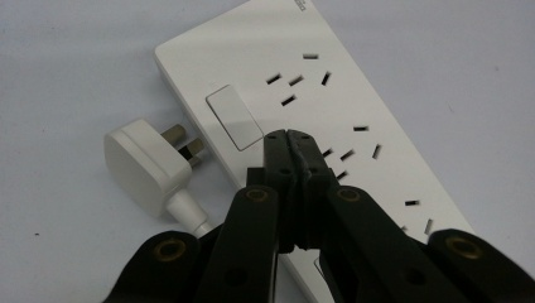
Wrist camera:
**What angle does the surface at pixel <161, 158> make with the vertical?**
56 degrees.

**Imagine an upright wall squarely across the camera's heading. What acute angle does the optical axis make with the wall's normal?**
77 degrees.

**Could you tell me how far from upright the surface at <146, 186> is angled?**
29 degrees.

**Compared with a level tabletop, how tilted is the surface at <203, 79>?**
1 degree.

